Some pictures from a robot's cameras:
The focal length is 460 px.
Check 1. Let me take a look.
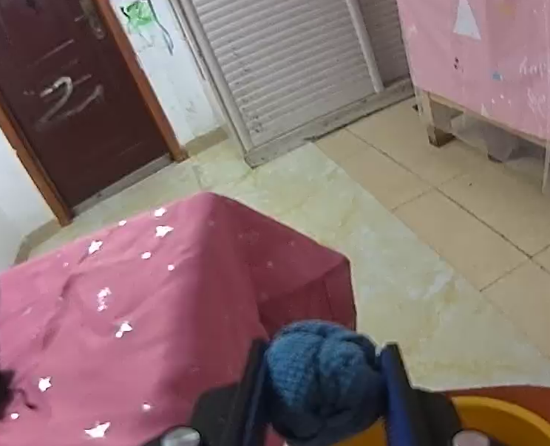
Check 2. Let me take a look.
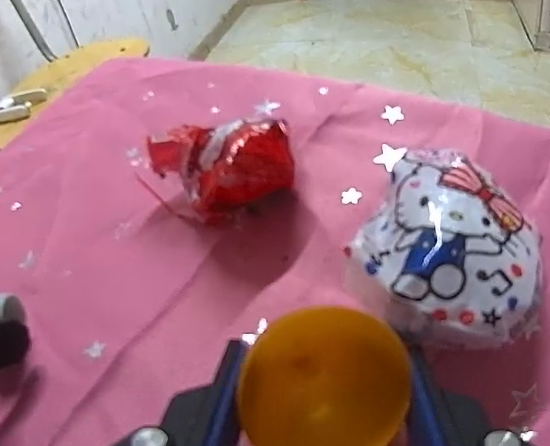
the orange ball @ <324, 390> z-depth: 0.10m
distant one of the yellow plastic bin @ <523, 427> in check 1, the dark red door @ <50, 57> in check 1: The dark red door
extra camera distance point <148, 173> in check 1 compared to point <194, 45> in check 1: 0.84m
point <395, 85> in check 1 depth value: 2.20m
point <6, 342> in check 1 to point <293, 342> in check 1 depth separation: 0.19m
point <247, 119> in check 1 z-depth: 2.08m
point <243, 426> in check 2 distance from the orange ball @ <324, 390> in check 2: 0.02m
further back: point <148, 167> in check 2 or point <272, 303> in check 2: Point <148, 167> in check 2
